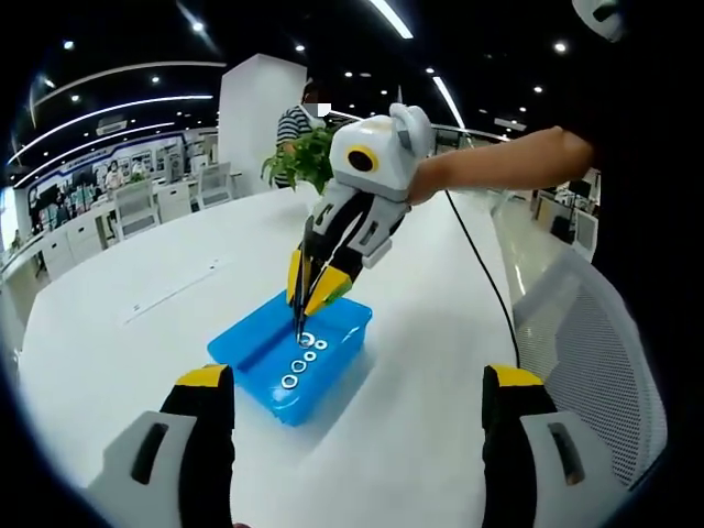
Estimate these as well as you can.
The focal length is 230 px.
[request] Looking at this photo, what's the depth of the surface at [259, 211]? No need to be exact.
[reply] ~85 cm
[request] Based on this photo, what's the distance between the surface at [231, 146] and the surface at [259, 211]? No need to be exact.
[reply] ~277 cm
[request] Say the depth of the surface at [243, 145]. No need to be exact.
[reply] ~263 cm
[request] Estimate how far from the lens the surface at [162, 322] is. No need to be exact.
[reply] ~28 cm
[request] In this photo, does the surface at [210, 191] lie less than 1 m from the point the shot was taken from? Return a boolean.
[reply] false
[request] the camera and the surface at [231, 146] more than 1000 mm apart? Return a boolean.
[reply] true
